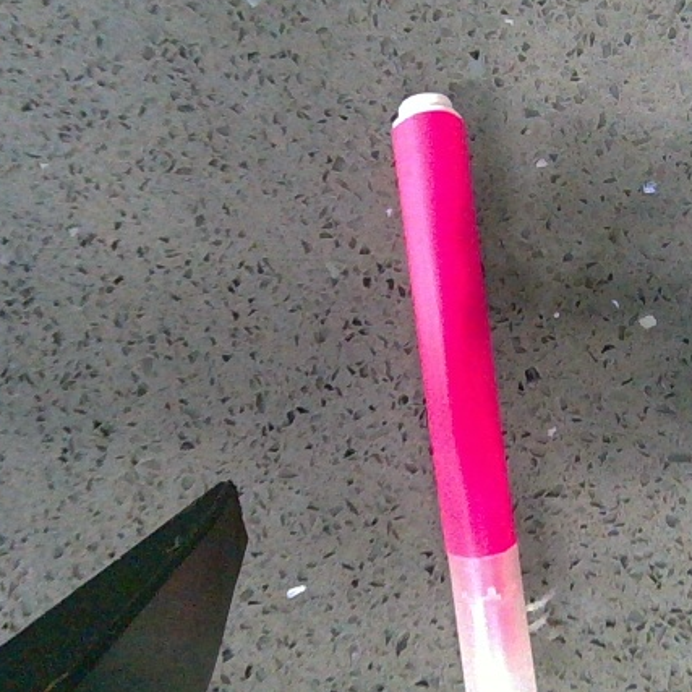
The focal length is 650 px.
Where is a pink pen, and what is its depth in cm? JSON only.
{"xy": [430, 140], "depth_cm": 12.8}
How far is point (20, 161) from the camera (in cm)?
15.0
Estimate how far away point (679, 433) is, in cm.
13.8
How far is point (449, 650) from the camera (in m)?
0.14
